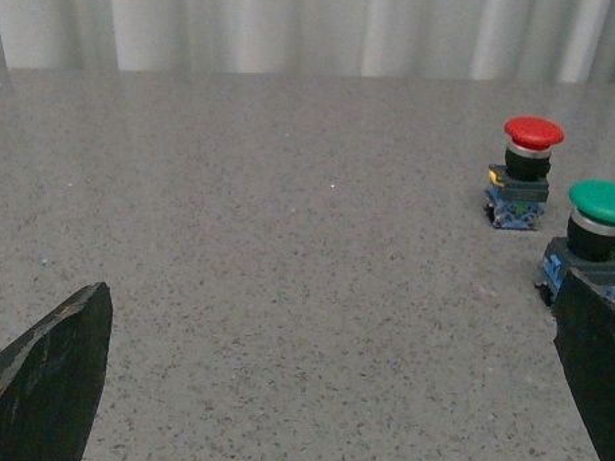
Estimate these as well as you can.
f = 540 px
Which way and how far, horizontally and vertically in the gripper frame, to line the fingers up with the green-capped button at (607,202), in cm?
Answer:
16.8 cm right / 8.1 cm down.
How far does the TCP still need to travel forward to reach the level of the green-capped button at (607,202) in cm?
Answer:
16.1 cm.
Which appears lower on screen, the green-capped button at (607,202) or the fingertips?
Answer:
The fingertips.
